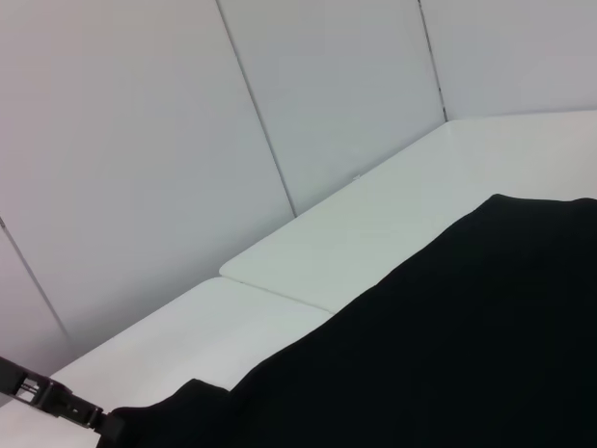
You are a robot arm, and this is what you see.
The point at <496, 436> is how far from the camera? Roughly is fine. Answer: 41 cm
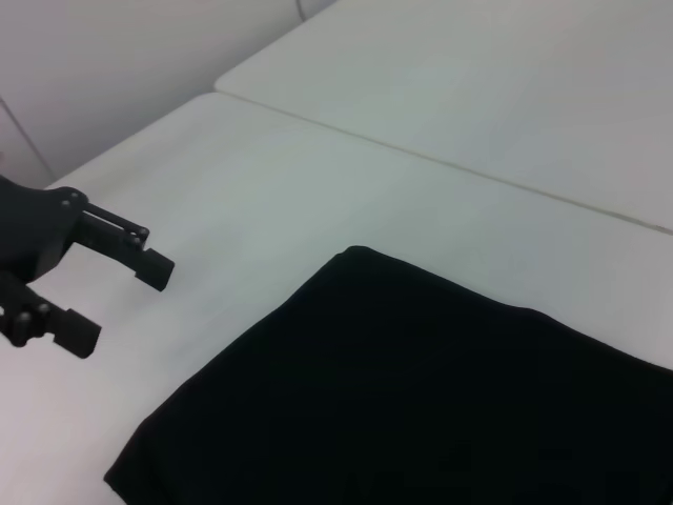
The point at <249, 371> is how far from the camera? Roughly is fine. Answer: 38 cm
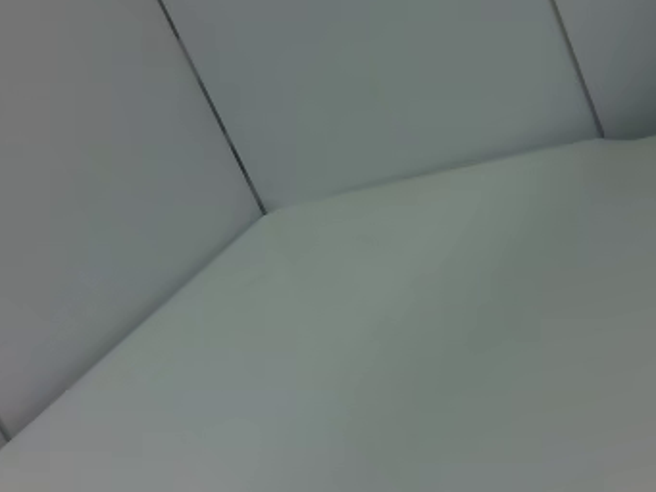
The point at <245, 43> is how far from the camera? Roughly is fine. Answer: 113 cm
